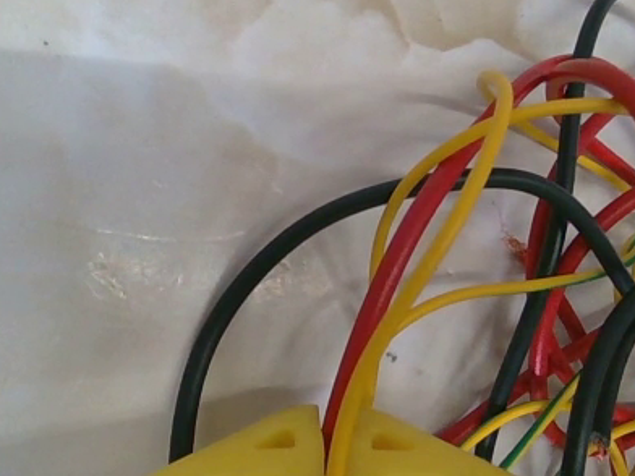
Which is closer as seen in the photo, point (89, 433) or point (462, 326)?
point (89, 433)

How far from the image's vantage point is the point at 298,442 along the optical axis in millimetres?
82

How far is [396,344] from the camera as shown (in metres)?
0.11

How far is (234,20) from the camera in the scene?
0.10m

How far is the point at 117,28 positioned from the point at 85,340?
4.4 cm

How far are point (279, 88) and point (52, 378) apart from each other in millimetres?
54

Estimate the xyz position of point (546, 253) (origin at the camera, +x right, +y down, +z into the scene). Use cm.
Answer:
(4.0, 0.3, 11.2)

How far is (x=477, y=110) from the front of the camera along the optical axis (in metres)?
0.12

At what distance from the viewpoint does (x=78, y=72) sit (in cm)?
8.7

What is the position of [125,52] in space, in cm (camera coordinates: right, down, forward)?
(-2.7, -2.6, 9.0)

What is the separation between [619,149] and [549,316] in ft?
0.15

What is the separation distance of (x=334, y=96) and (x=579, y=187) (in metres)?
0.06

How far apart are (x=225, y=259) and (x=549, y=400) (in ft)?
0.22

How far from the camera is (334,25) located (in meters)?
0.11

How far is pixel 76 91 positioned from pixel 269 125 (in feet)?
0.09

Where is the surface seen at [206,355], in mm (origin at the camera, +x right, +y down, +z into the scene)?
(-16, 17, 93)

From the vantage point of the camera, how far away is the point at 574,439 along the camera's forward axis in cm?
10.0

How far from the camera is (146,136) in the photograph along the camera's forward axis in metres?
0.09

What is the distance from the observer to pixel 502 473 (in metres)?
0.07

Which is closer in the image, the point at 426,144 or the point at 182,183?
the point at 182,183
